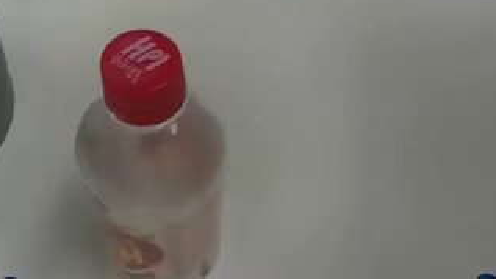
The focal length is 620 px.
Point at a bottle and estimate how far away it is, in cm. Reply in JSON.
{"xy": [154, 166], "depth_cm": 25.3}
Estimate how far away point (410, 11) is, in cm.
52.7
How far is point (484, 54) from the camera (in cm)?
50.8
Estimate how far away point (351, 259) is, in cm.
40.8
